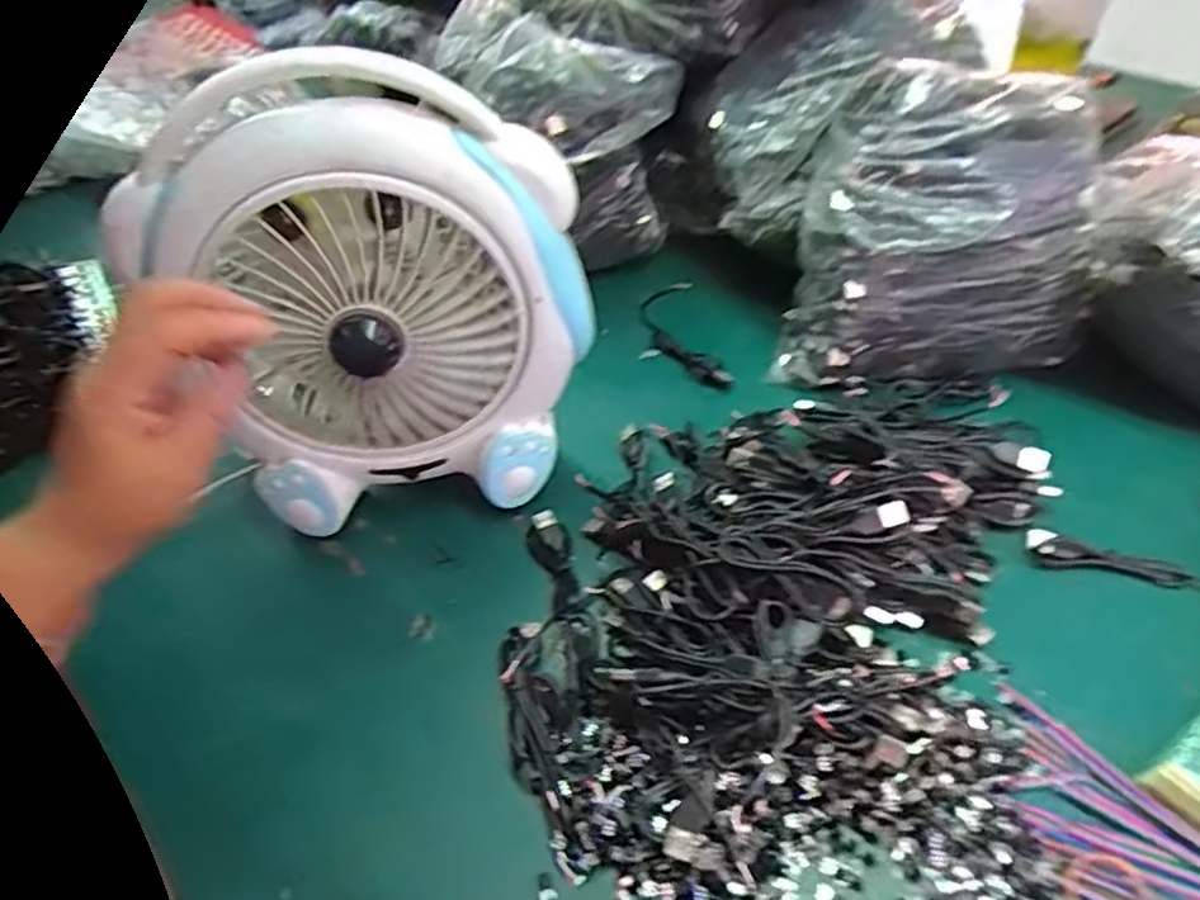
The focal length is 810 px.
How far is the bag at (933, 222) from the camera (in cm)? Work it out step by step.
Endpoints: (799, 224), (1093, 224)
True span ~ 21.3 cm
Span in pixels = 1093 - 799 = 294 px
Distance = focal length * true span / span in pixels = 810 * 21.3 / 294 = 58.7 cm
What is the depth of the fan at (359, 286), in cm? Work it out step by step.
Endpoints: (112, 277), (587, 280)
True span ~ 29.3 cm
Span in pixels = sqrt((587 - 112)**2 + (280 - 277)**2) = 475 px
Distance = focal length * true span / span in pixels = 810 * 29.3 / 475 = 50.0 cm
